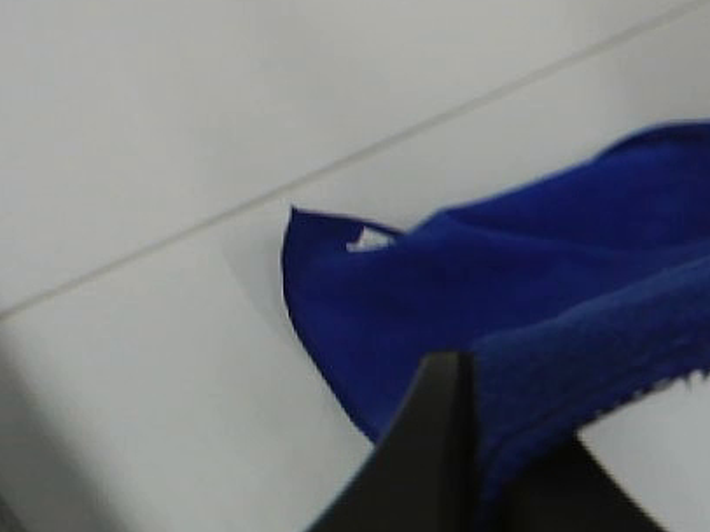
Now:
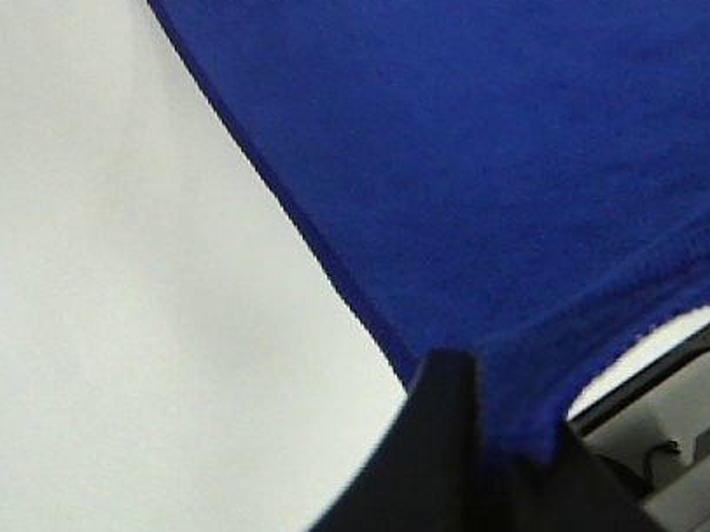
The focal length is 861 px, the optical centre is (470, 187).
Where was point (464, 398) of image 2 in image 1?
on the gripper
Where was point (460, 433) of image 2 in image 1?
on the gripper
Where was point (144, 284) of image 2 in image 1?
out of view
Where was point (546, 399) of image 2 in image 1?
on the gripper
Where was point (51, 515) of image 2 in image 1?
out of view
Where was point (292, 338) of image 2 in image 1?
out of view
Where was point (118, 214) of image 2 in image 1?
out of view
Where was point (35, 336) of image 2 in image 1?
out of view
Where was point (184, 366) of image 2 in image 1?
out of view
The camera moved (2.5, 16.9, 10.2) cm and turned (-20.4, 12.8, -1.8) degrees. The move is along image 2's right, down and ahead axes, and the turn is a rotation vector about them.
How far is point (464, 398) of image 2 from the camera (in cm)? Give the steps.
Match in image 1: it moves with the camera, so can't triangulate
Depth: about 10.1 cm
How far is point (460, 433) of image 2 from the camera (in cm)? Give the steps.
Match in image 1: it moves with the camera, so can't triangulate
Depth: about 9.4 cm
